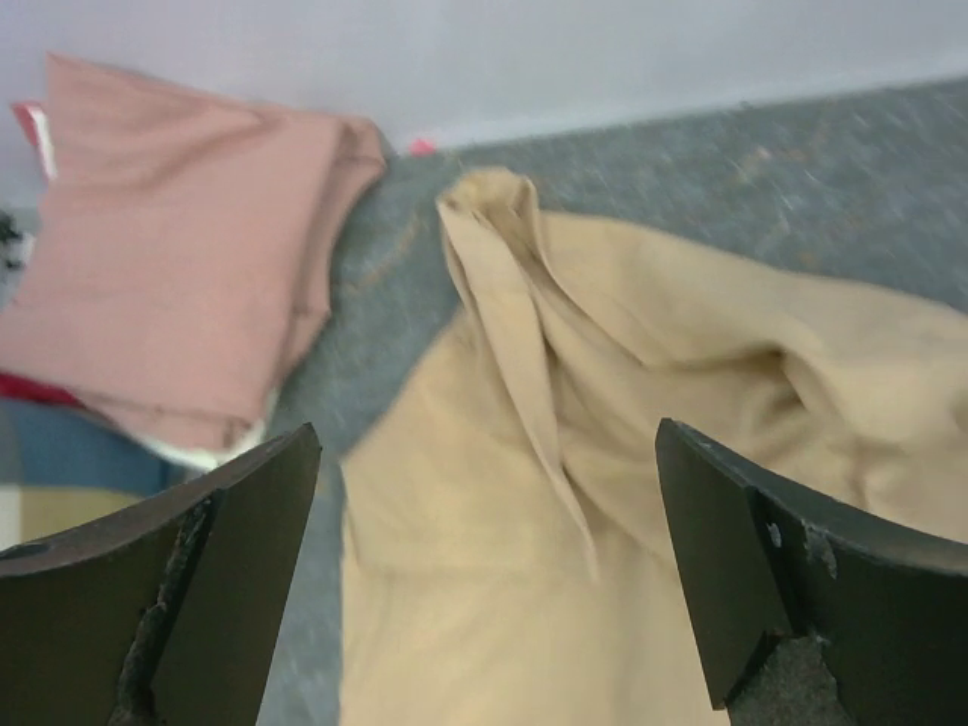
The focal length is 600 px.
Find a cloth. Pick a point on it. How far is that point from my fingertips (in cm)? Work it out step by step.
Where the fingertips would meet: pixel (485, 439), depth ≈ 14.9 cm
Cloth: pixel (170, 303), depth ≈ 40.3 cm
Forward = object depth - fingertip depth = 40.3 - 14.9 = 25.4 cm
Right of the fingertips ≈ -21.9 cm
Down from the fingertips ≈ -6.1 cm
Straight-line distance = √(forward² + right² + down²) = √(25.4² + (-21.9)² + (-6.1)²) = 34.1 cm
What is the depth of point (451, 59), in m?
0.422
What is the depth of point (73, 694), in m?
0.065
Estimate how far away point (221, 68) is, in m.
0.415
